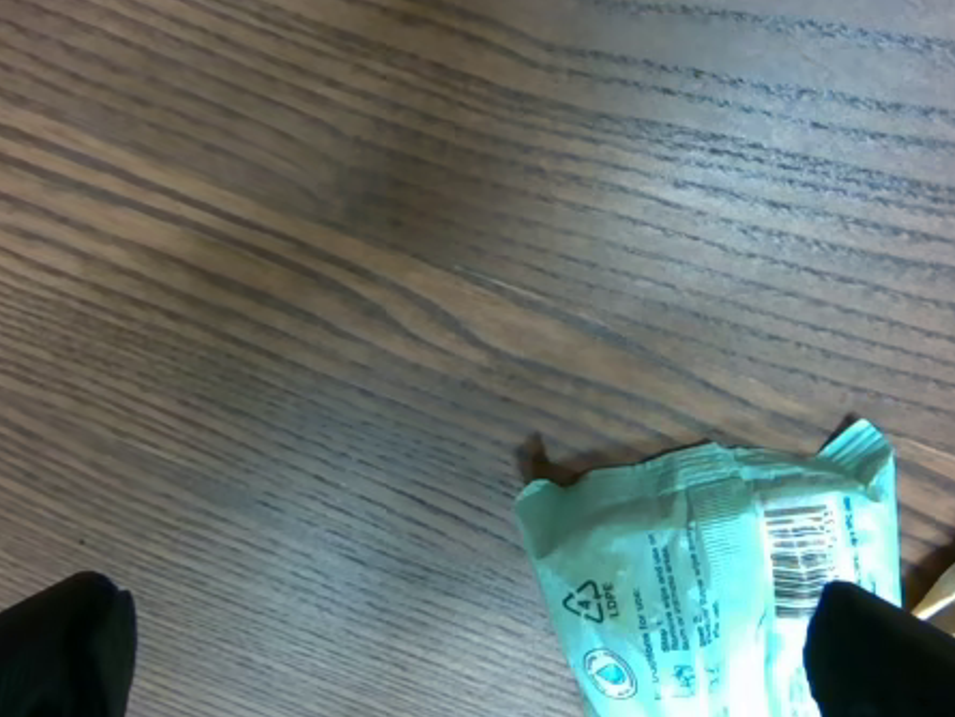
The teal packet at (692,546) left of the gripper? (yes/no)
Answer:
No.
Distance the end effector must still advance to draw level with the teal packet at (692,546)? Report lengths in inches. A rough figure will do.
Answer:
2in along the approach axis.
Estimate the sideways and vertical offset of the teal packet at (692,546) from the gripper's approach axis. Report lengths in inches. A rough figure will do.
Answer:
Move the gripper 2in right and 1in down.
